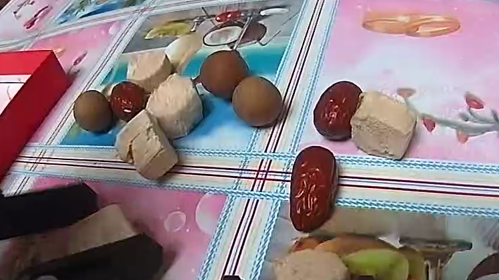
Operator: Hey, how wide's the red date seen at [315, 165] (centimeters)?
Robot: Roughly 1.6 cm.
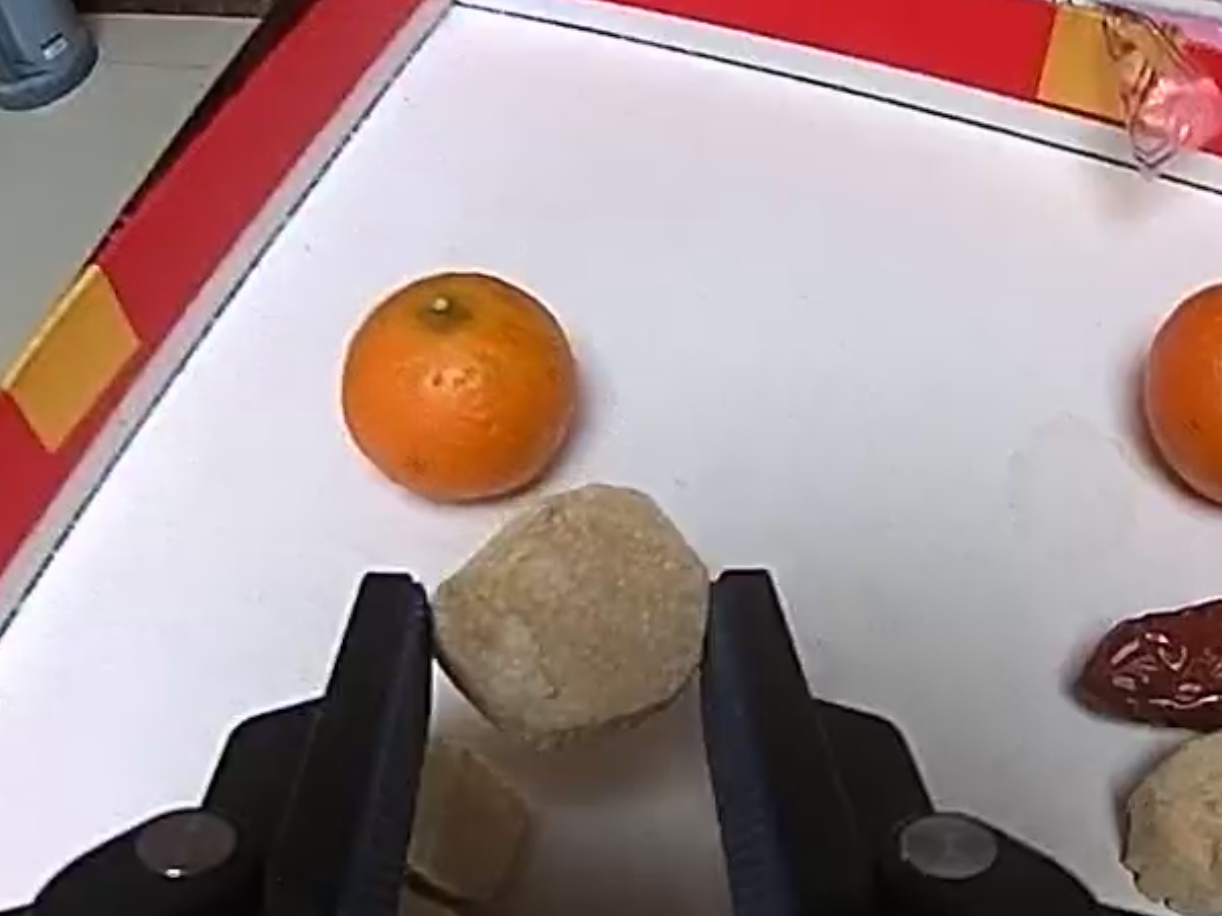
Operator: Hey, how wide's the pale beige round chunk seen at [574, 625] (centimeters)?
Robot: Roughly 2.6 cm.
